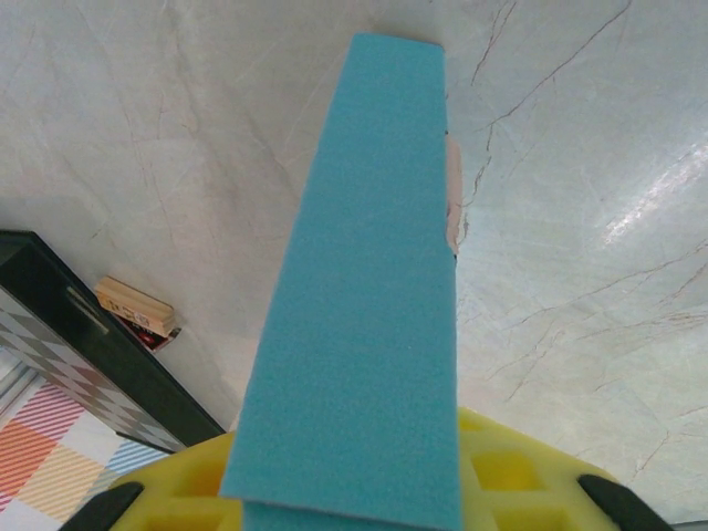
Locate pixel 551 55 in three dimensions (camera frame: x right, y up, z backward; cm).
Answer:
(5.8, 6.0, -12.2)

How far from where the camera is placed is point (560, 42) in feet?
0.391

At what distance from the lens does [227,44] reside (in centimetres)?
15.7

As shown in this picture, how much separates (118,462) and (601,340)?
30.56 inches

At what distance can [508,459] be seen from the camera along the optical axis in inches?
2.72

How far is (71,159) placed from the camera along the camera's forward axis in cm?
24.5

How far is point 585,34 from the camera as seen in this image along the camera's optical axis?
0.380 feet

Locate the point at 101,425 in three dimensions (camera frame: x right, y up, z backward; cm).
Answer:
(-42.5, -27.2, -74.0)

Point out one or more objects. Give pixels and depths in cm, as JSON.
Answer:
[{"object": "box", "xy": [365, 278], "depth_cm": 7.5}, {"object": "small wooden block", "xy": [136, 311], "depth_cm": 33.3}]

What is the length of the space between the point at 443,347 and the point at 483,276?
13.4 cm

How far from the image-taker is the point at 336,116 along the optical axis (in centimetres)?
10.2

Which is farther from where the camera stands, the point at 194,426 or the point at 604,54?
the point at 194,426

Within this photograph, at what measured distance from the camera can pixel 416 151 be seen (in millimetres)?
96

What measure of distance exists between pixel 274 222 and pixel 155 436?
42.5 cm

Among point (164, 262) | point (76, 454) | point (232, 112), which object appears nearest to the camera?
point (232, 112)

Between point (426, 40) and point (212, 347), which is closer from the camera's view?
point (426, 40)

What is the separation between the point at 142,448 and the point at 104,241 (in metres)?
0.573

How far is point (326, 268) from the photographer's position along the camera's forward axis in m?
0.076
